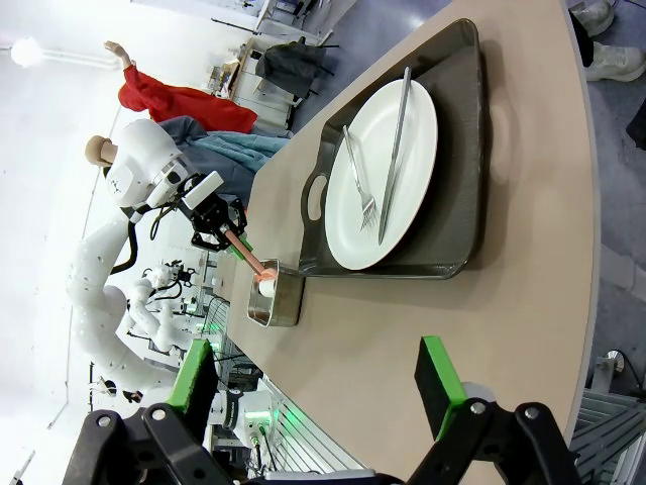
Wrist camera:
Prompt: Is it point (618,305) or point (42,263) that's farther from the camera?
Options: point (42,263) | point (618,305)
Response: point (42,263)

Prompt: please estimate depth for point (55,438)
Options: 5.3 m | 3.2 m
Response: 3.2 m

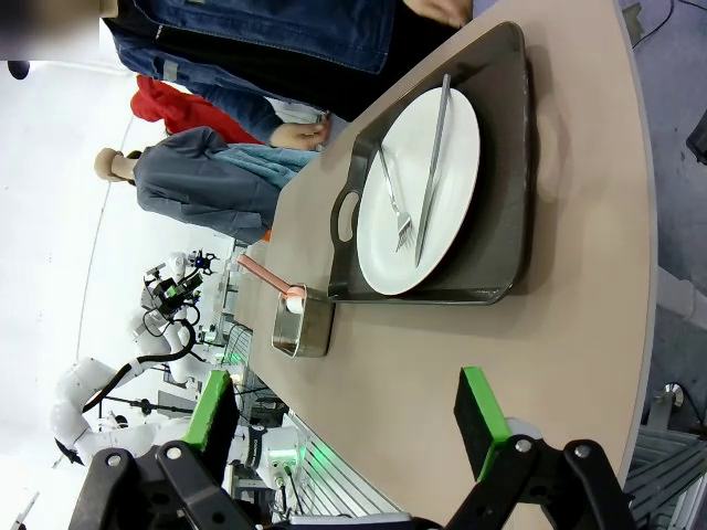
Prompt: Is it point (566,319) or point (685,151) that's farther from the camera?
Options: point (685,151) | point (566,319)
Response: point (685,151)

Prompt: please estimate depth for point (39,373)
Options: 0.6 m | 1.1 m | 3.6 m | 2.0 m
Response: 3.6 m

